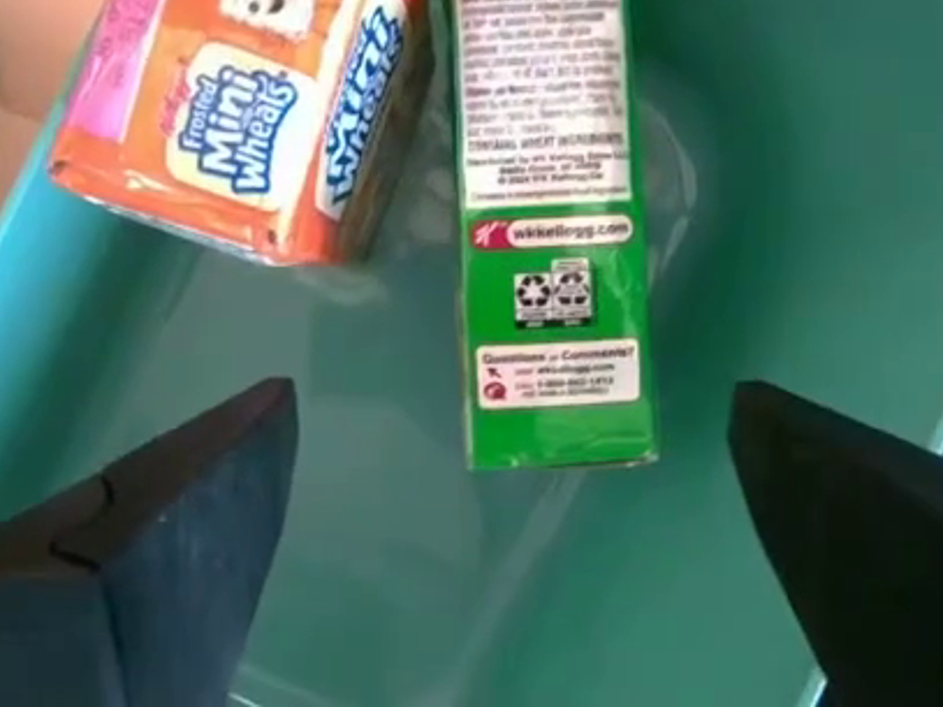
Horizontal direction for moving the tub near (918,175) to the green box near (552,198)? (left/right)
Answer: Left.
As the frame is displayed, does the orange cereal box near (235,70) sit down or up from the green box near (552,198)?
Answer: Up.
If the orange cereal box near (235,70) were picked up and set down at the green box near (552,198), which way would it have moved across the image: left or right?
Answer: Right.
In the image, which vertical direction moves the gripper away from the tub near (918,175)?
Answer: Down.
